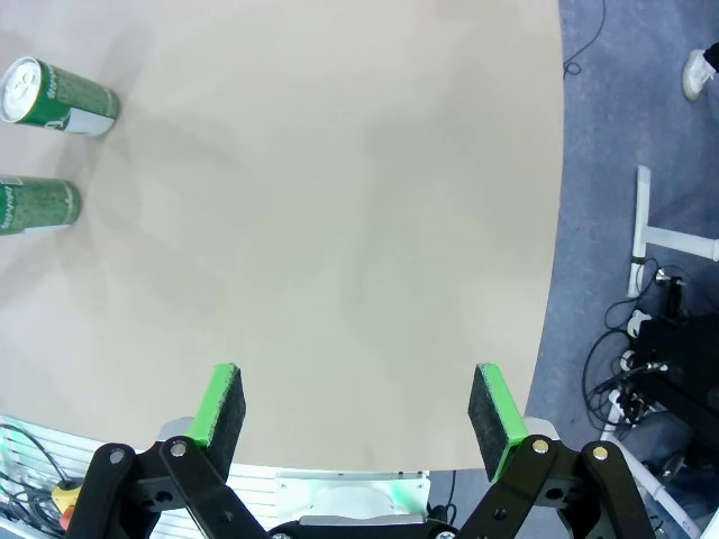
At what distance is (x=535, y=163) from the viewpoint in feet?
1.208

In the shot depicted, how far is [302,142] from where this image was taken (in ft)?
1.163

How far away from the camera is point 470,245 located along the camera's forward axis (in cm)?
38.2

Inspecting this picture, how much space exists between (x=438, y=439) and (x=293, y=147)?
340 millimetres

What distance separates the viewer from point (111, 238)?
1.185ft

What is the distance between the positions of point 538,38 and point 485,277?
0.257 metres

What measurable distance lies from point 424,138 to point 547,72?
15.5 centimetres

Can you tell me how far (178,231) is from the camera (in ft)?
1.196

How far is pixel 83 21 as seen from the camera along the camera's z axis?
0.309 metres

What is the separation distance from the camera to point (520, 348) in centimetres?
40.8

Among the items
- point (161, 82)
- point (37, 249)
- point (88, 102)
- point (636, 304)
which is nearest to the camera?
point (88, 102)

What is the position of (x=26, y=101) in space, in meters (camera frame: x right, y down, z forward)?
(-0.244, -0.130, 0.206)

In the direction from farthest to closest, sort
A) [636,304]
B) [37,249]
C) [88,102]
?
1. [636,304]
2. [37,249]
3. [88,102]

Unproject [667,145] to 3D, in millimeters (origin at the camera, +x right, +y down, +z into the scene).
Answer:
(1254, -543, 1268)

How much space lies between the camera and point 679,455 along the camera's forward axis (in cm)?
158.7

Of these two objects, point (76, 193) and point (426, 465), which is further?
point (426, 465)

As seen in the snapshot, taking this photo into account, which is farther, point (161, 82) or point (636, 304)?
point (636, 304)

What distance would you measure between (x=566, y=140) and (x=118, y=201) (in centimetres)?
138.6

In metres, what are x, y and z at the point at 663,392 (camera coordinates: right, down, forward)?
(1.084, 0.407, 1.138)

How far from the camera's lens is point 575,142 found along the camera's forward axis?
126.0cm

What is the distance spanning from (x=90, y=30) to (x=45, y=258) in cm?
25.7

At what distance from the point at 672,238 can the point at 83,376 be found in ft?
5.216

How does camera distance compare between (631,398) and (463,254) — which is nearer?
(463,254)
